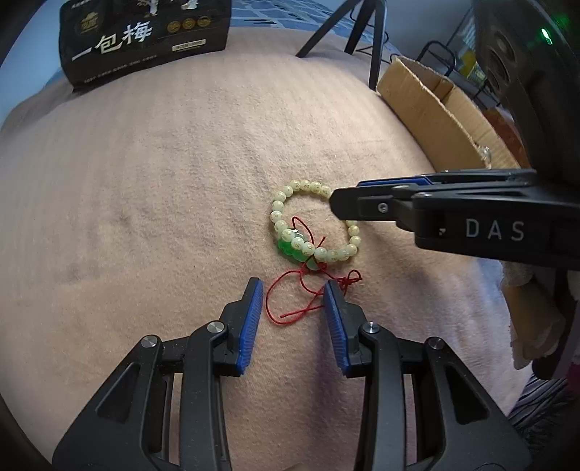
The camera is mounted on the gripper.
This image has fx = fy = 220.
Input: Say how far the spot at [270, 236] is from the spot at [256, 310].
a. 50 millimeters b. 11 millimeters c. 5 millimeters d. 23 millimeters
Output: a
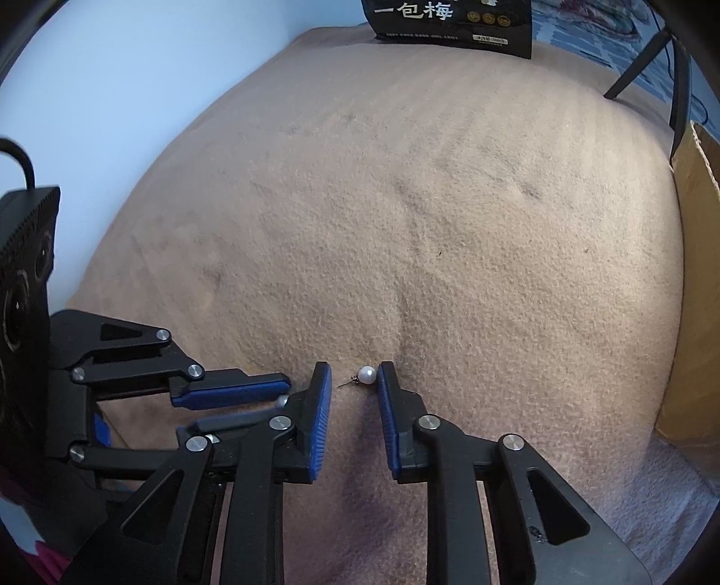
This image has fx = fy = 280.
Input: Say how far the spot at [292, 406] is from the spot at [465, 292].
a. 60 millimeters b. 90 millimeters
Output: b
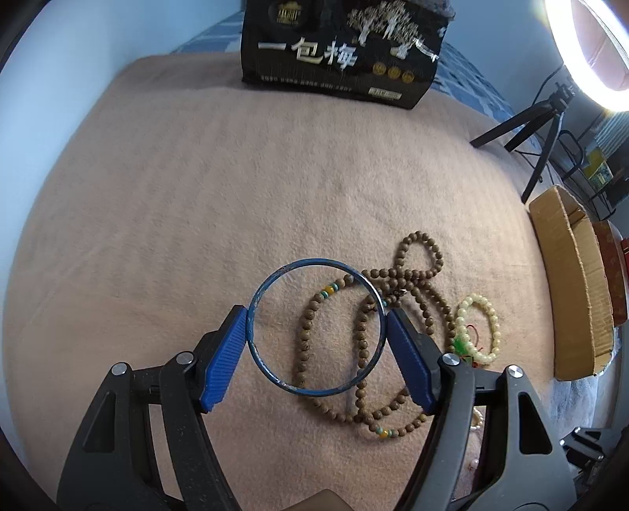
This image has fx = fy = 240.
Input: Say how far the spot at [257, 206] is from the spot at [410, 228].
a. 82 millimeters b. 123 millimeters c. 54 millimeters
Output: b
